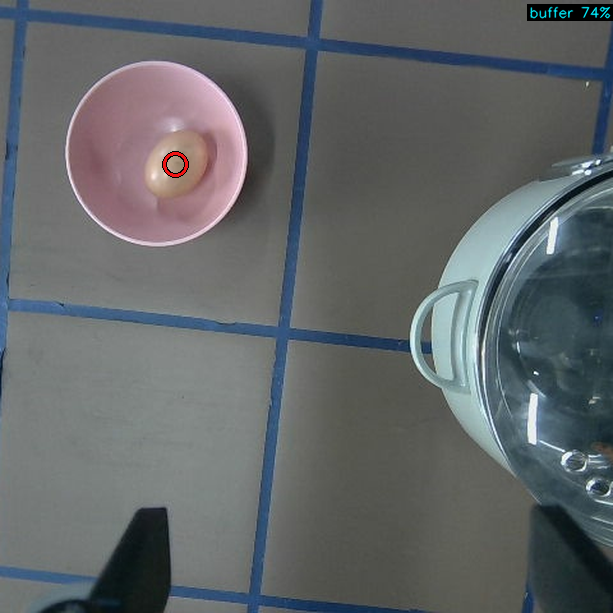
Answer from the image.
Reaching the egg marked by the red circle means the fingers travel 10.9 cm to the left, 13.7 cm up and 31.3 cm forward.
